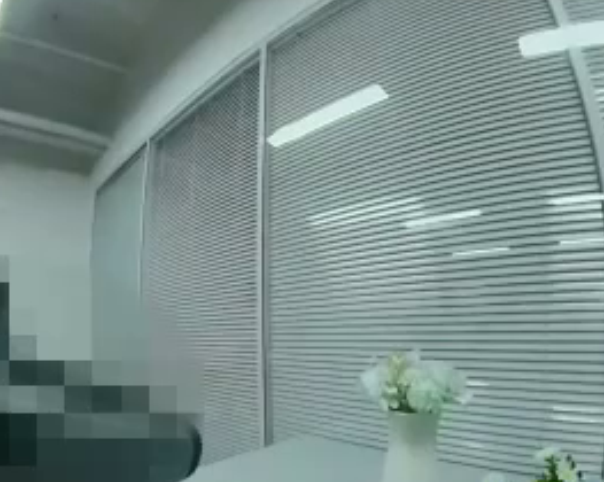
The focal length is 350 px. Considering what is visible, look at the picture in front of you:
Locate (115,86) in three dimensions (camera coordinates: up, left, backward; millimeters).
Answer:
(1568, 1758, -3167)

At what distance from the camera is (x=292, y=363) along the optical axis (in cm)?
116.8

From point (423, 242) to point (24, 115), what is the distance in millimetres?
3216

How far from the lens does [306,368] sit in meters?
1.127

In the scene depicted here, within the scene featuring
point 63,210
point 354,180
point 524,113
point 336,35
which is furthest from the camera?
point 63,210

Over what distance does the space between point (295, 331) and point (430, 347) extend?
0.497m

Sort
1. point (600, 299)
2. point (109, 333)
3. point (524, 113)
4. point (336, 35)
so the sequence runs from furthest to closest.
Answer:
point (109, 333) → point (336, 35) → point (524, 113) → point (600, 299)

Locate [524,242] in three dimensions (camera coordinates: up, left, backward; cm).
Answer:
(2.0, -54.9, -78.5)

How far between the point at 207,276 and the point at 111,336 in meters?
1.280

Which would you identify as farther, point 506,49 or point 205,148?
point 205,148

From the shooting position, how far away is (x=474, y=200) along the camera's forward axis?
35.14 inches

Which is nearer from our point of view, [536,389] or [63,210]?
[536,389]

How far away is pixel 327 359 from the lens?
1.082 meters

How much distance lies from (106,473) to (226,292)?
142.8 centimetres

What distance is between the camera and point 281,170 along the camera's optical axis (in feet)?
4.599

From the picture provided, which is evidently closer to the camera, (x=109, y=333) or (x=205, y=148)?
(x=205, y=148)

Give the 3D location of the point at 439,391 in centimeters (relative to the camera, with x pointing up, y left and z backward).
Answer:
(-17.9, -17.3, -38.0)

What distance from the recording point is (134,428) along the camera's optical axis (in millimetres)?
98

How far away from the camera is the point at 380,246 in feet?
3.437

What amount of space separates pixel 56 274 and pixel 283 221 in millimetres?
2464

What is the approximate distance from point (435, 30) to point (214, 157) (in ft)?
3.703

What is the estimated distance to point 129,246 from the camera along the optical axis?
2.292 m

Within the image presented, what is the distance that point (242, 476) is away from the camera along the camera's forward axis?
0.693m
